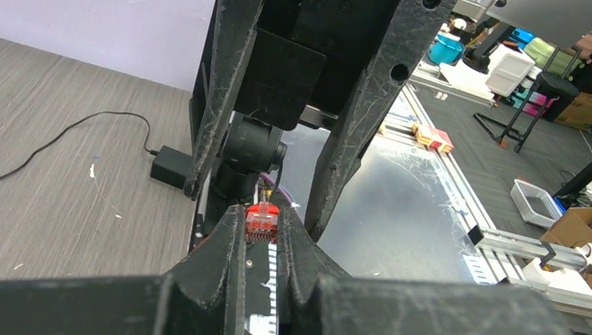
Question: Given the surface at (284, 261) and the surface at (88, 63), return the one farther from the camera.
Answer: the surface at (88, 63)

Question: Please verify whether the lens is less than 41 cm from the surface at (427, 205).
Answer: no

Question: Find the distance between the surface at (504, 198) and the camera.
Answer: 288.5 cm

